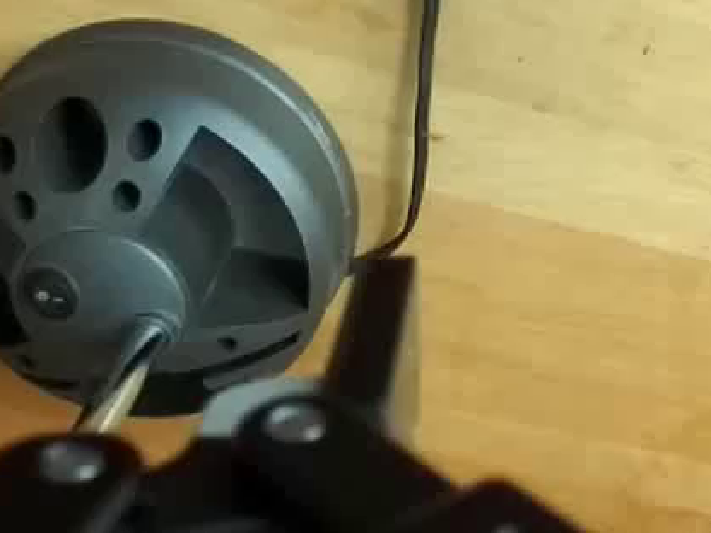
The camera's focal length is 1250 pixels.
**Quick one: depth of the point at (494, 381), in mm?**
613 mm

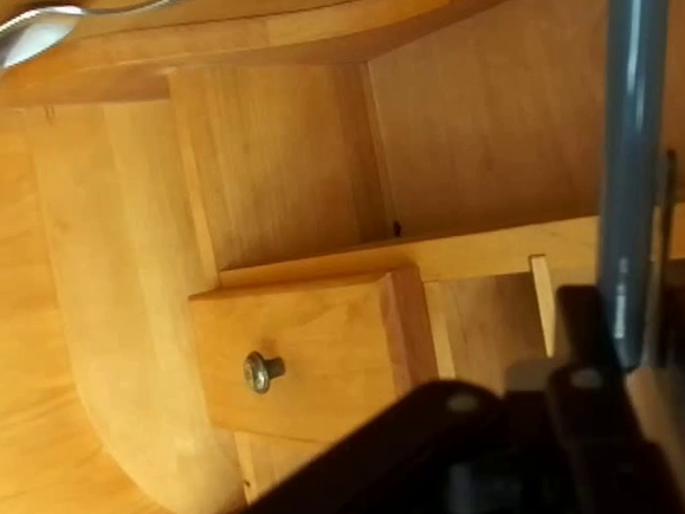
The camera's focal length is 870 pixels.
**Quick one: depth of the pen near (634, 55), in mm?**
135 mm

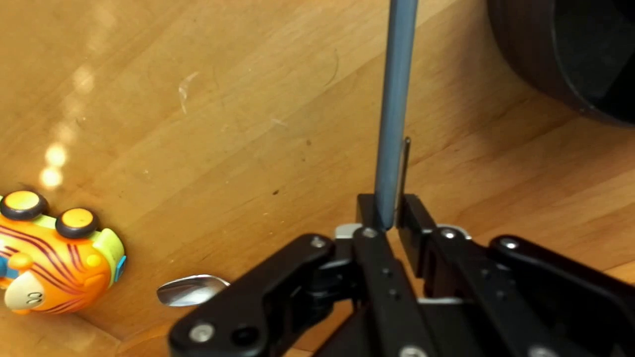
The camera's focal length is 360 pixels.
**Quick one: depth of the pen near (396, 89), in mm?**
138 mm

